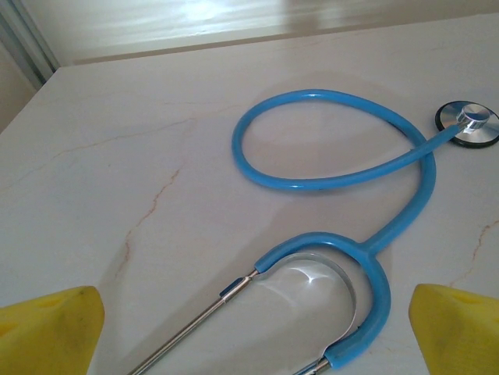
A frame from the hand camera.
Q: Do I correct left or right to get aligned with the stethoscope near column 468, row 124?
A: Right
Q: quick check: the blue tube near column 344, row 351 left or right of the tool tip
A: Right
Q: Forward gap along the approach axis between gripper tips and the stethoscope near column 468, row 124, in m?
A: 0.153m
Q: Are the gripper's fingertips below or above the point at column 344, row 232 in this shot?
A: Below
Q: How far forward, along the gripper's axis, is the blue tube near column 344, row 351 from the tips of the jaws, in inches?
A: 0.9in
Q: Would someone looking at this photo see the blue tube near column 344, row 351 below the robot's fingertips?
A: Yes
